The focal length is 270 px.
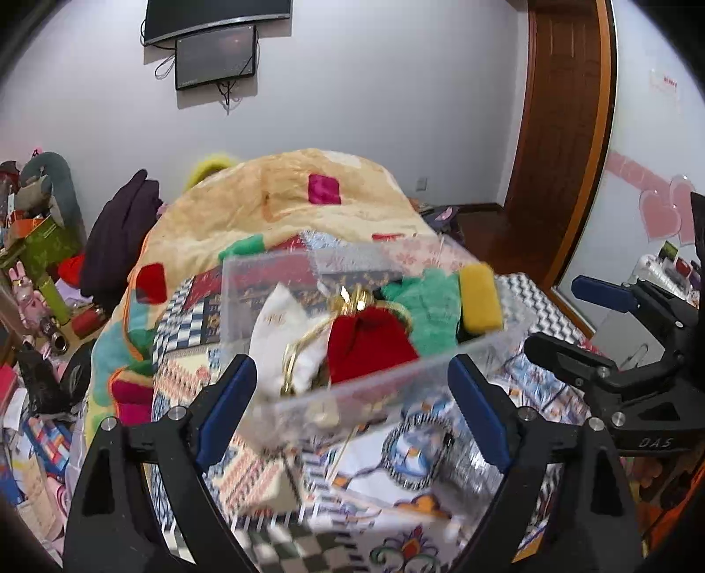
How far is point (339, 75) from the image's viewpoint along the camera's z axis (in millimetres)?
1105

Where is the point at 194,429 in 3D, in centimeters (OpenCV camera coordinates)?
(-4.7, 4.3, 6.2)

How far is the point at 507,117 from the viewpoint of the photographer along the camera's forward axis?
5.143ft

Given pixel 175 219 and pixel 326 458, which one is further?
pixel 175 219

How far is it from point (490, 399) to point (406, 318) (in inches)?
5.53

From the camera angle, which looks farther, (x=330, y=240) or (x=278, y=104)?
(x=278, y=104)

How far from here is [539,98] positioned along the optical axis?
4.201ft

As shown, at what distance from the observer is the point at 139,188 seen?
60.7 centimetres

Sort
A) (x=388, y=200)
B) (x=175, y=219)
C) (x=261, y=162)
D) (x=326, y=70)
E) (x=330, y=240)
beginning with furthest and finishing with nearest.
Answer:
(x=326, y=70) → (x=388, y=200) → (x=261, y=162) → (x=175, y=219) → (x=330, y=240)

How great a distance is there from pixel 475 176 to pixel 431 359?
2.082 meters

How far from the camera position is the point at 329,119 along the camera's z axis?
125.4cm

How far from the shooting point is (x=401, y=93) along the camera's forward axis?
127.0 cm

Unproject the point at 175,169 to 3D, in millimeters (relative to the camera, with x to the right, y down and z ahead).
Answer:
(-927, -597, 1097)

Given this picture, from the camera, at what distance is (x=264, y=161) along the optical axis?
629mm

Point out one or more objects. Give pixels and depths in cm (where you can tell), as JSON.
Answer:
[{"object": "clear plastic box", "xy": [265, 290]}, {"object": "white pouch", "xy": [282, 335], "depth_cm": 19.7}, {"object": "green cloth", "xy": [432, 308], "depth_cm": 22.9}, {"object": "yellow sponge", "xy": [480, 299], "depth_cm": 22.4}, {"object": "red pouch", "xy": [370, 348], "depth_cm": 20.2}, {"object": "wooden door", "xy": [560, 132], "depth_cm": 123.1}]

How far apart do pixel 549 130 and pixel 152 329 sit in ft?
7.652

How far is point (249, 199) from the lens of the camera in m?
0.583

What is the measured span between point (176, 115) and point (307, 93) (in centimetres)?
68.0
